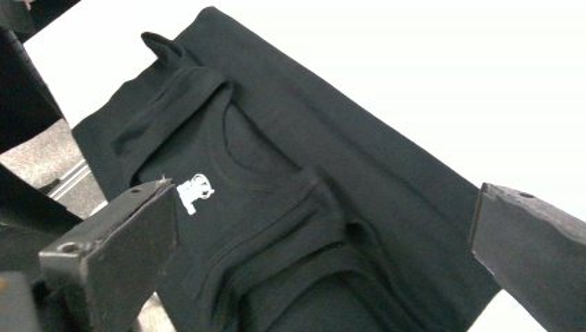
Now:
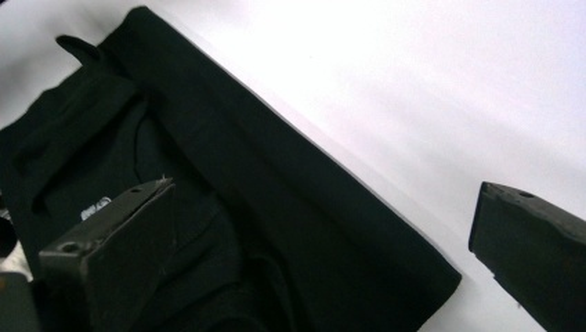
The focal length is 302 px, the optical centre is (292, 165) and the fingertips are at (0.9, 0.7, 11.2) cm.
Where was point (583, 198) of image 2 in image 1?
out of view
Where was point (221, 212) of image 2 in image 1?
[320, 182]
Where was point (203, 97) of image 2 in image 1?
[281, 86]
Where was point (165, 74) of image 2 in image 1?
[241, 66]
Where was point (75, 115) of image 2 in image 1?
[172, 99]
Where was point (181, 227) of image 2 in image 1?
[282, 196]
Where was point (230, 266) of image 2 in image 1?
[333, 227]
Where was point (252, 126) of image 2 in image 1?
[331, 111]
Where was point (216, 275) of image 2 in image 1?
[320, 236]
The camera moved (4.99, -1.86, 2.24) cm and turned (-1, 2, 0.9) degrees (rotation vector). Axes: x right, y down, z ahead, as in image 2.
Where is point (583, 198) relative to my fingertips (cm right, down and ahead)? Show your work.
Match in image 1: out of view, so can't triangulate
Estimated depth ≈ 15.2 cm
Right of the camera ≈ 14.8 cm
Down from the camera ≈ 1.7 cm
Offset = (right, down, depth) - fingertips = (14.8, 1.7, 15.2) - (0.9, 0.7, 11.2) = (13.9, 1.0, 4.0) cm
Between the fingers? no
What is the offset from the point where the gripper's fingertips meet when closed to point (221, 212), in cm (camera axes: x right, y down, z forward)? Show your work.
Match in image 1: (320, 182)
Lens distortion: small
With the camera's turn undone = (320, 182) rotated by (1, -2, -0.9) degrees = (310, 176)
Shift in x = 310 - 221 = 89 px
Pixels from centre = 310 - 292 = 18 px
Depth = (focal length · move right - pixels from centre · move ahead) / shift = (302 · 4.99 - 18 · 2.24) / 89 = (1506.98 - 40.32) / 89 = 1466.66 / 89 = 16.5 cm
Right of the camera = (x - centre x) · depth / focal length = (221 - 292) · 16.5 / 302 = -3.9 cm
Down from the camera = (y - centre y) · depth / focal length = (212 - 165) · 16.5 / 302 = 2.6 cm
Offset = (right, down, depth) - fingertips = (-3.9, 2.6, 16.5) - (0.9, 0.7, 11.2) = (-4.8, 1.9, 5.3) cm
Between the fingers? no
